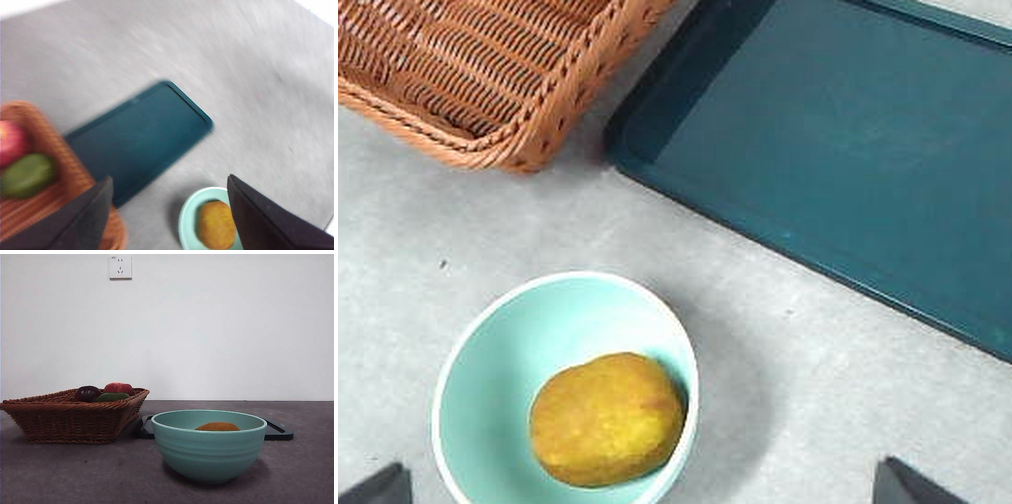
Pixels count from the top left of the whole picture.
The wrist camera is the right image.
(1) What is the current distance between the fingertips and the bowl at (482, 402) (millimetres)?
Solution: 272 millimetres
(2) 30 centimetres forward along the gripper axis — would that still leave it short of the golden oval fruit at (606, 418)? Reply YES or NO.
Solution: NO
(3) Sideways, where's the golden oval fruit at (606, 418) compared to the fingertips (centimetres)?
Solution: Left: 1.6 centimetres
